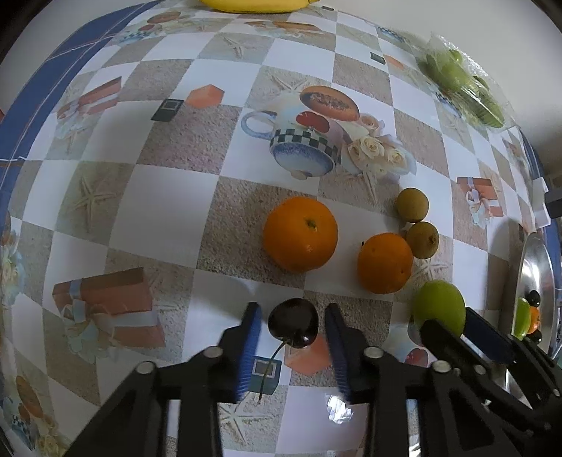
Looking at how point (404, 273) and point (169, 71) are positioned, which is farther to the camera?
point (169, 71)

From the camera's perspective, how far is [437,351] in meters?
0.096

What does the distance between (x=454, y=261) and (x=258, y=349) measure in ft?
0.583

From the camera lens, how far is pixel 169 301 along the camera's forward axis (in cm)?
12.2

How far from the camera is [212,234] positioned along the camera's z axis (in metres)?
0.137

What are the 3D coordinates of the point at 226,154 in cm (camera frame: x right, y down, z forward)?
(-3.8, -5.1, 15.1)

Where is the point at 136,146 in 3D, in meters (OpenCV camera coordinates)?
(-0.110, -0.064, 0.143)

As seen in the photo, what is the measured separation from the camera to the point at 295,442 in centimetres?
10.7

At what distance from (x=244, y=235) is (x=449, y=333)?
0.135 meters

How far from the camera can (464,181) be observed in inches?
7.29

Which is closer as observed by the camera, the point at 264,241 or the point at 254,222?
the point at 264,241

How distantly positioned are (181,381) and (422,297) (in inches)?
5.63

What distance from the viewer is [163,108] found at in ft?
0.501

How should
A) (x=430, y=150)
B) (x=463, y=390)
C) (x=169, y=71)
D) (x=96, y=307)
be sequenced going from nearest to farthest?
(x=463, y=390), (x=96, y=307), (x=169, y=71), (x=430, y=150)

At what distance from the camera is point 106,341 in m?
0.107

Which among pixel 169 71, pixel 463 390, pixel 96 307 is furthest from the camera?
pixel 169 71

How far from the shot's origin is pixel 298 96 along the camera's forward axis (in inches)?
6.78

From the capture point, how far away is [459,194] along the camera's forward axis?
0.179 metres

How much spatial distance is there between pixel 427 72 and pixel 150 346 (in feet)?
1.480

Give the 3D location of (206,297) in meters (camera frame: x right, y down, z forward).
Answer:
(-0.044, 0.040, 0.127)

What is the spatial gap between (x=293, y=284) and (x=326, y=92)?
16.7 centimetres

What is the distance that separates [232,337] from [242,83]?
189 mm

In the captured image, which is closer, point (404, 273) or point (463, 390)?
point (463, 390)
